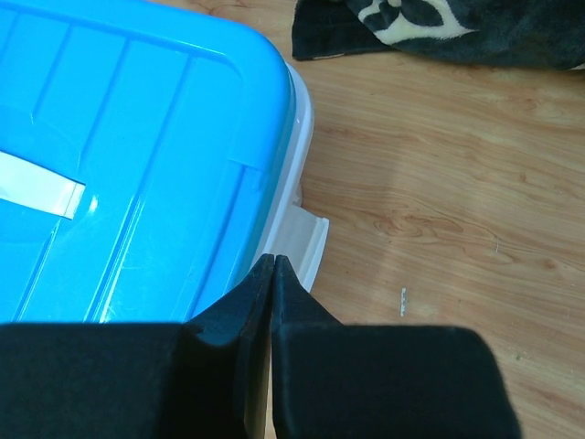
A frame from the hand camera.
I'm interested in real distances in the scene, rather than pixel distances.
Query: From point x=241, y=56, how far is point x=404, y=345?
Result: about 18.2 cm
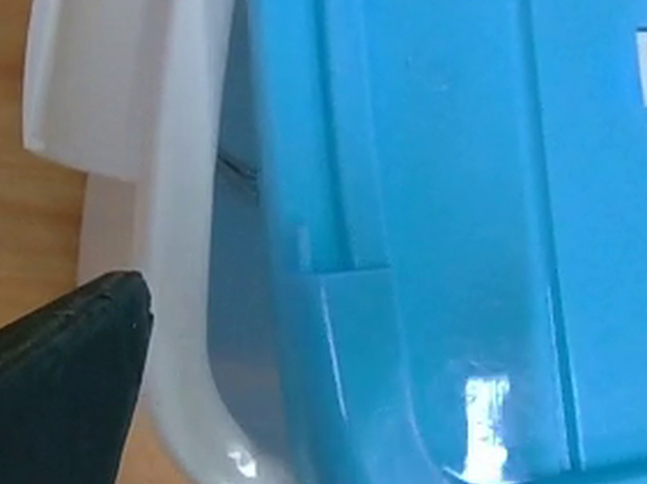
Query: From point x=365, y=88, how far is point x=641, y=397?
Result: about 9.9 cm
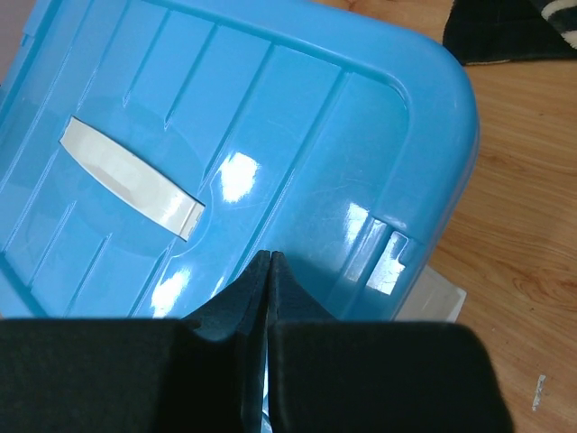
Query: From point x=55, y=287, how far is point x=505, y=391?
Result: about 31.8 cm
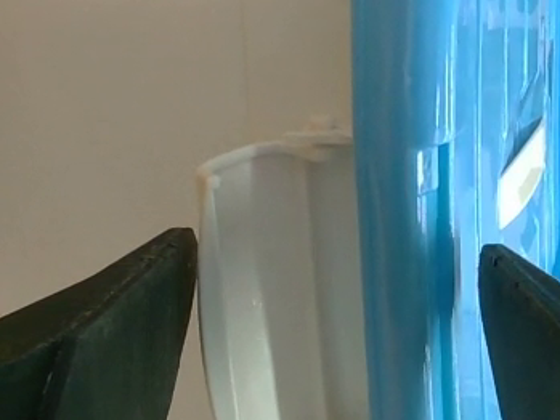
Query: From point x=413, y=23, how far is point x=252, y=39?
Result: about 5.0 cm
